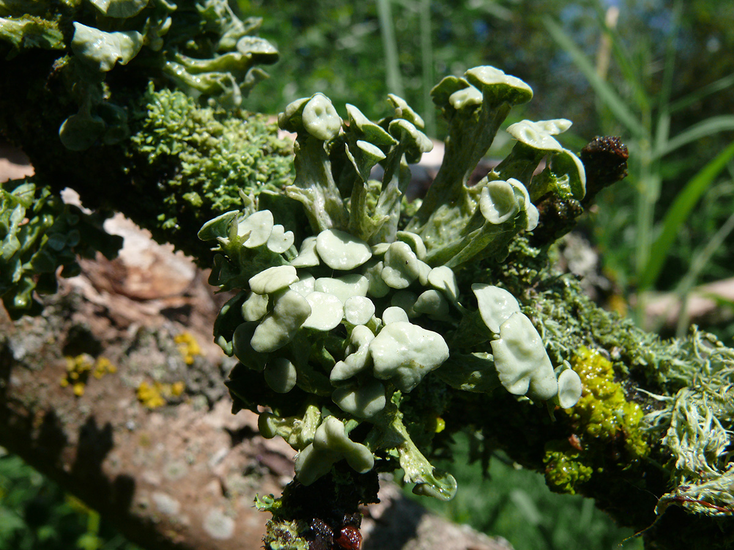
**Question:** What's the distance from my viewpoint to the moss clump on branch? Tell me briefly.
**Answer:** Roughly 2.9 in.

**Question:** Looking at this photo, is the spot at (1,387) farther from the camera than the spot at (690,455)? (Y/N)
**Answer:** Y

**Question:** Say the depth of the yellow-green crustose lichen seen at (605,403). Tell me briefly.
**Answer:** Roughly 2.7 in.

